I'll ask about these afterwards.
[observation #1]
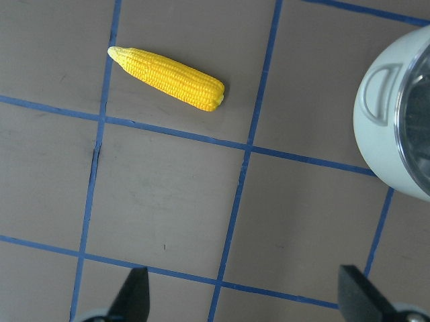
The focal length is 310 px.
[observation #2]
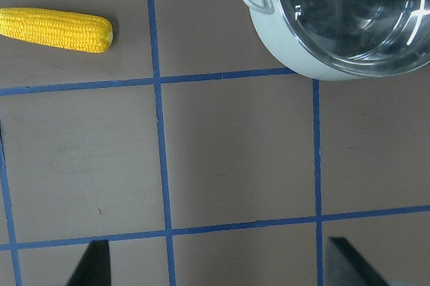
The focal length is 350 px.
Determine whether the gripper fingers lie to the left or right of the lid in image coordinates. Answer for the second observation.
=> left
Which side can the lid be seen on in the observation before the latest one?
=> right
